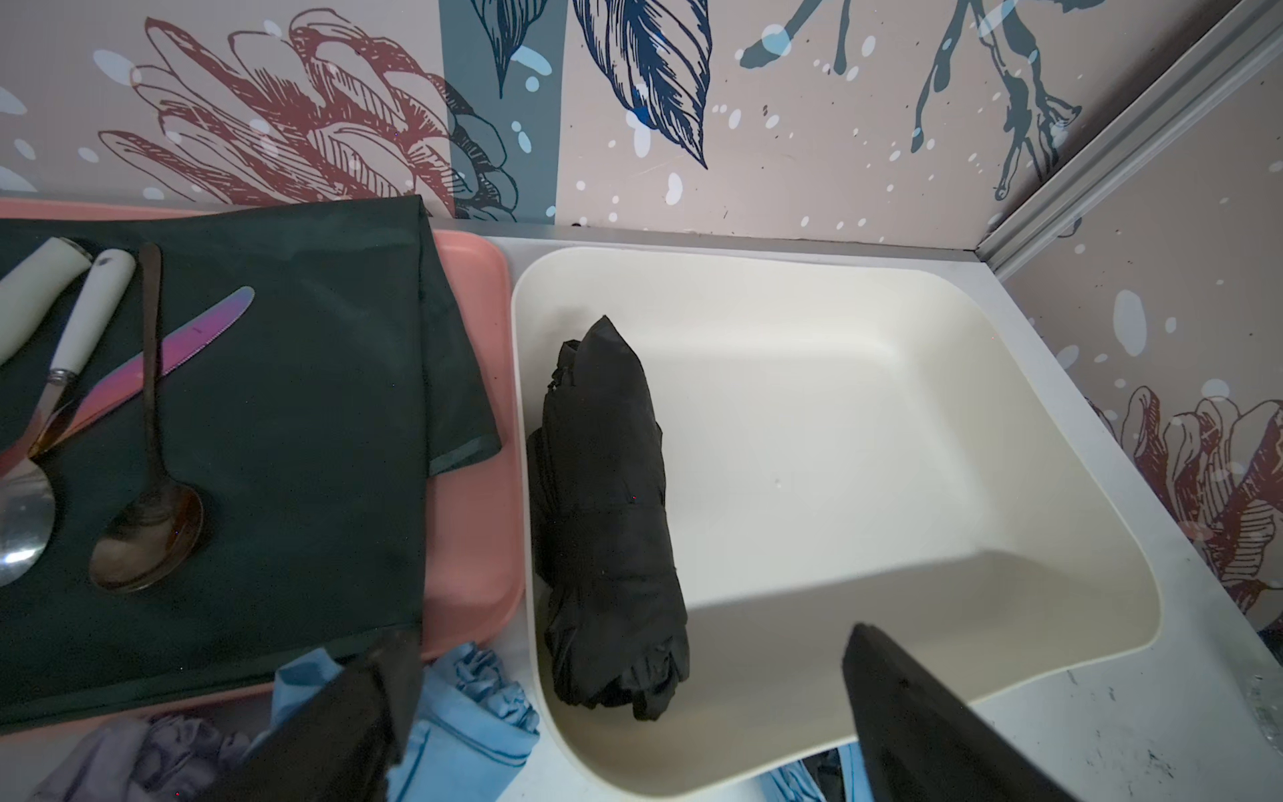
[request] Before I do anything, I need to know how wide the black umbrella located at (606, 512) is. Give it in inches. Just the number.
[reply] 2.7
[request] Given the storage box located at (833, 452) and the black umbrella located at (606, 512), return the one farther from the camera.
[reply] storage box
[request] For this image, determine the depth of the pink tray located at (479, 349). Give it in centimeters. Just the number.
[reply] 30.9
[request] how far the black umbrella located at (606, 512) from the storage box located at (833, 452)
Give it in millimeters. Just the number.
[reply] 211
